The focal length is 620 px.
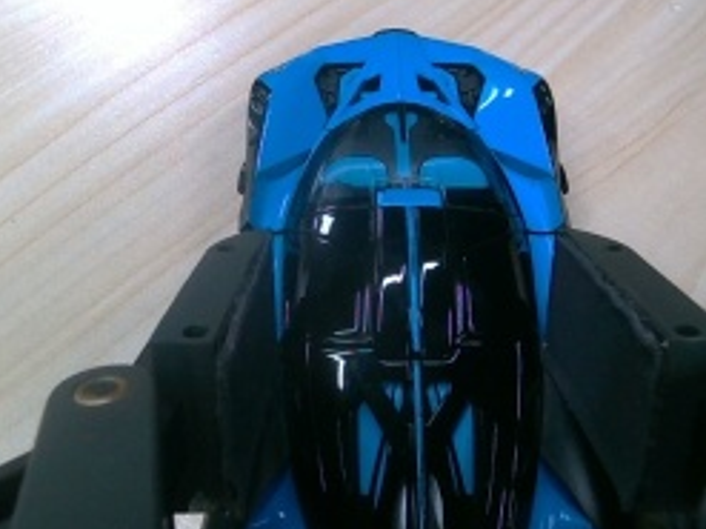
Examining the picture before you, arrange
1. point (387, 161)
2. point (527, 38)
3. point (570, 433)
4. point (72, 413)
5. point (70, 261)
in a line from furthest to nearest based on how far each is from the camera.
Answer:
point (527, 38)
point (70, 261)
point (387, 161)
point (570, 433)
point (72, 413)

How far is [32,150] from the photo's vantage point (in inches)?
6.21

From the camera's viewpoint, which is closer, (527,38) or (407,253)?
(407,253)

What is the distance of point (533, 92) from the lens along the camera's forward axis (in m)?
0.134

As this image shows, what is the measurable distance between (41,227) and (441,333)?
0.109 m

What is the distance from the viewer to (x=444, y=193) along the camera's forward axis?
0.096 m

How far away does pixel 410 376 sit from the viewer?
0.271 ft

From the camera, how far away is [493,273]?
9.1cm

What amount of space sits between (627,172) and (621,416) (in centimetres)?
9.5

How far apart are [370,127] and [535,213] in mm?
35

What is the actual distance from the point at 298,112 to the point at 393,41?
3.8 centimetres

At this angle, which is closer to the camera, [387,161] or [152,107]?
[387,161]

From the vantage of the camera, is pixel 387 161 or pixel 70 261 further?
pixel 70 261

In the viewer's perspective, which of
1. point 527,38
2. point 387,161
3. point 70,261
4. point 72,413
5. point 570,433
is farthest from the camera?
point 527,38

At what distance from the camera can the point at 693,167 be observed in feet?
0.501

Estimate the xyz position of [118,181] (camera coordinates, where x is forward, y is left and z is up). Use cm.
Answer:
(15.3, 5.8, 2.1)

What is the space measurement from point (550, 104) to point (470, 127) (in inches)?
0.96

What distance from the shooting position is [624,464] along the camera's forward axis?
74 millimetres

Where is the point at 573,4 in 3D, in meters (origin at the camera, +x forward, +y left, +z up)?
(0.179, -0.065, 0.077)

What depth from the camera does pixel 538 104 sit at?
0.429 ft

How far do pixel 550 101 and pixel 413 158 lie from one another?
0.040 m

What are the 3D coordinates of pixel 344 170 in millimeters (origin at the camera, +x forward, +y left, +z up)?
(108, 2, 16)

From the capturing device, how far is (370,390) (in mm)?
83
